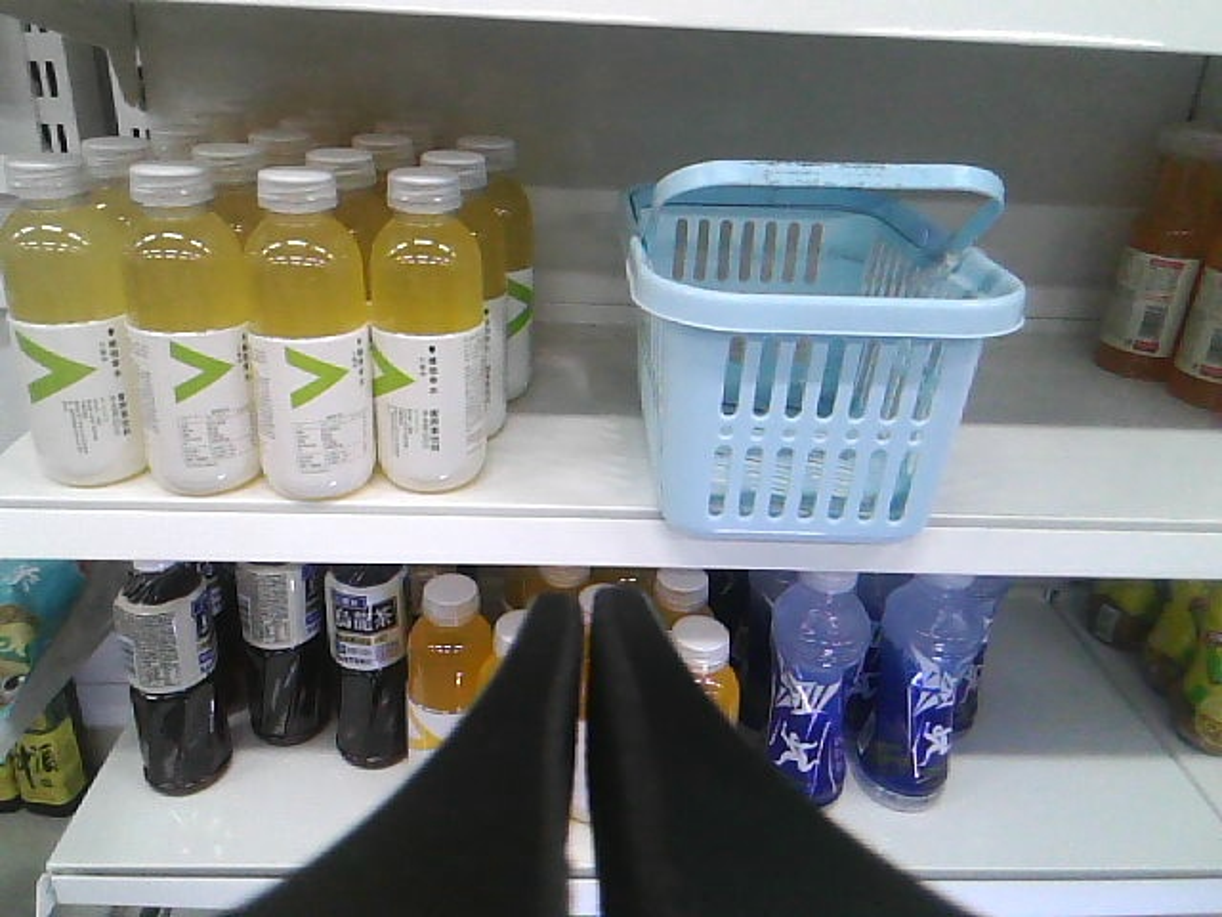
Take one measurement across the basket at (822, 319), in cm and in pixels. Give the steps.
Physical size ≈ 20.1 cm
Endpoints: (818, 539), (826, 164)
Size in pixels = √((826 − 818)² + (539 − 164)²) = 375 px
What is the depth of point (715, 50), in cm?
77.7
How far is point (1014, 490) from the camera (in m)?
0.60
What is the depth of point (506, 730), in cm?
8.3
